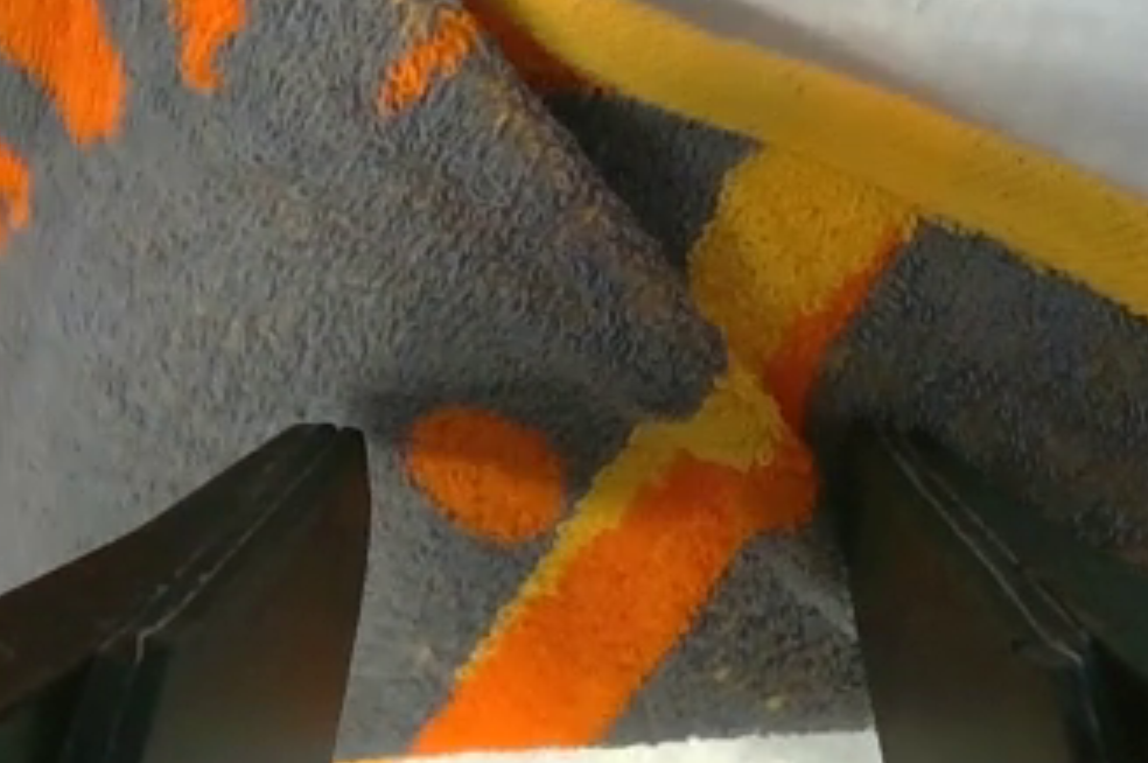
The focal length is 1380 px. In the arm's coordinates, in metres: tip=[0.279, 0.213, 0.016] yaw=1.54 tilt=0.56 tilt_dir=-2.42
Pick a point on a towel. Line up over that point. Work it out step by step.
Towel: at (162, 85)
Spot straight below the gripper: (583, 436)
Error right in the image: about -0.050 m
Error up in the image: about 0.033 m
Image right, in the arm's axes = (cos(yaw), sin(yaw)) = (cos(1.54), sin(1.54)) = (0.031, 1.000)
Image up, in the arm's axes = (-sin(yaw), cos(yaw)) = (-1.000, 0.031)
Move = error right * image right + error up * image up = -0.050 * (0.031, 1.000) + 0.033 * (-1.000, 0.031) = (-0.035, -0.049) m
Goal = tip + move = (0.279, 0.213) + (-0.035, -0.049) = (0.244, 0.164) m
Distance to move = sqrt((-0.035)^2 + (-0.049)^2) = 0.060 m
Lined up before moving (within 0.02 m)? 0.060 >= 0.02, so no
